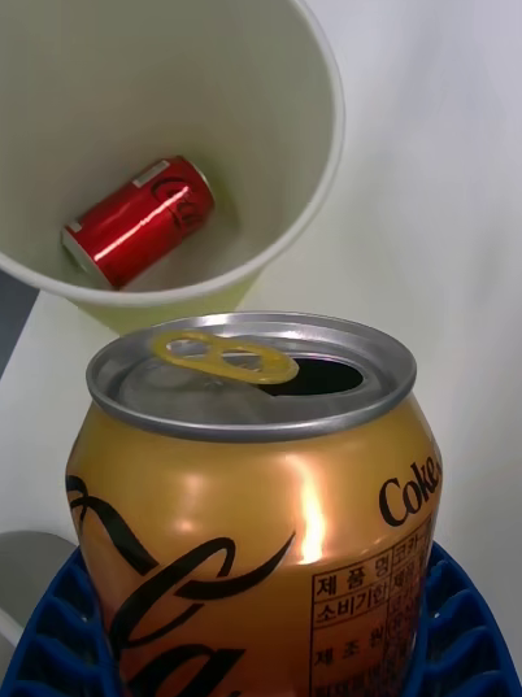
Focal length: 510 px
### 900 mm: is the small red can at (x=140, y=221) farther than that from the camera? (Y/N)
N

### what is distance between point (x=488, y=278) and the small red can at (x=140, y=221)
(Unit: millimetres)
346 mm or so.

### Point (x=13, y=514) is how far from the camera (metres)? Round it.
About 0.42 m from the camera.

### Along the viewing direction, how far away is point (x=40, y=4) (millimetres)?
Its depth is about 292 mm.

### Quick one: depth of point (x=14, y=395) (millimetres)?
Looks like 439 mm.

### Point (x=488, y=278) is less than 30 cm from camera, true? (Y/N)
N

